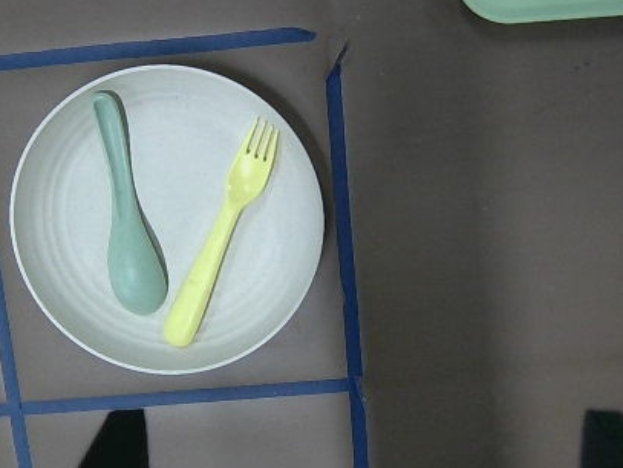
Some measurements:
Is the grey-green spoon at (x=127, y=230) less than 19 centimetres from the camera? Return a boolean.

false

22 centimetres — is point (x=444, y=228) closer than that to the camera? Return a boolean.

false

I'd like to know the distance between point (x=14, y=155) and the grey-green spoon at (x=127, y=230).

9.3 centimetres

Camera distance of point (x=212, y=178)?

47.1 centimetres

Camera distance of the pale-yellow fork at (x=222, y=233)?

47.0 centimetres

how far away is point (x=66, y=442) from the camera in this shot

51.9 centimetres

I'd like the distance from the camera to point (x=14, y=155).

47.5 centimetres

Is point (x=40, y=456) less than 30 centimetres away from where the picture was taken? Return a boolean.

false

